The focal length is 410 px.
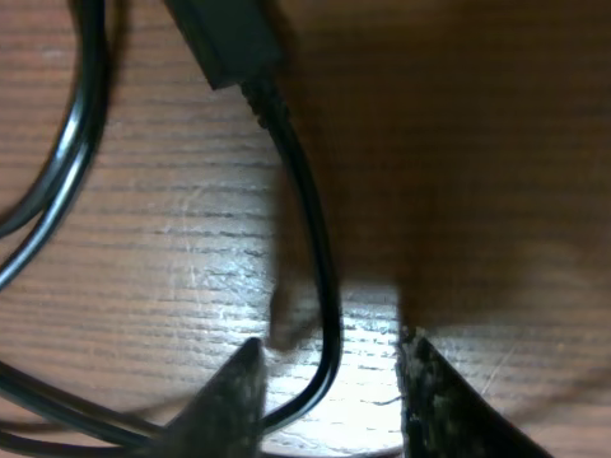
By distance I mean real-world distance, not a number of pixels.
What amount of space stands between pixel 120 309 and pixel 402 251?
0.246 feet

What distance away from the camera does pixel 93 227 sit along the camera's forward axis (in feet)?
0.344

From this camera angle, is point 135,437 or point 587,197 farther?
point 135,437

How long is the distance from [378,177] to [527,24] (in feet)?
0.132

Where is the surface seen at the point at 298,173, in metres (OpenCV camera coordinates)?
(-0.001, -0.012, 0.087)

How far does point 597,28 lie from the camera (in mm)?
74

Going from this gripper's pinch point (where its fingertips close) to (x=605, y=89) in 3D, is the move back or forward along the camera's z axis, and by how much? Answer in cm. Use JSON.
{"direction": "back", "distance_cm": 1.8}

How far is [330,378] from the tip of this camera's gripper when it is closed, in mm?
9

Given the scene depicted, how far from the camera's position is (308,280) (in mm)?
99

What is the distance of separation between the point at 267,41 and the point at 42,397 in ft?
0.393

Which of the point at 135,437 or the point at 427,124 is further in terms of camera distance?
the point at 135,437

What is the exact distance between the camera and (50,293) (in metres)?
0.113

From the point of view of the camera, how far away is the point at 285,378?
109mm

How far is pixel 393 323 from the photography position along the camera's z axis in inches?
3.89

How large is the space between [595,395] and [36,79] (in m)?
0.150

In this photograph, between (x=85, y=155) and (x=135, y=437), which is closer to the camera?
(x=85, y=155)

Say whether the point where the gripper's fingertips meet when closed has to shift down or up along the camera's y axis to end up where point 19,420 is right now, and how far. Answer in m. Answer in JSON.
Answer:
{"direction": "down", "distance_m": 0.025}

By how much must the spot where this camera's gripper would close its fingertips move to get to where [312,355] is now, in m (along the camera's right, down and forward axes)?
(-0.002, -0.002, 0.010)

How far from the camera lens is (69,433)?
0.421 feet

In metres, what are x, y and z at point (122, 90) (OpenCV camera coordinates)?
(-0.041, -0.031, 0.093)

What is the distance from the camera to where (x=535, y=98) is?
0.079 metres

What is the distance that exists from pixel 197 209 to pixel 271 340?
3.8cm

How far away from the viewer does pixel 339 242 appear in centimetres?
9.5

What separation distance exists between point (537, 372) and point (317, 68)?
8.7 centimetres

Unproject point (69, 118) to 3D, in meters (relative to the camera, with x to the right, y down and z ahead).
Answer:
(-0.052, -0.024, 0.093)
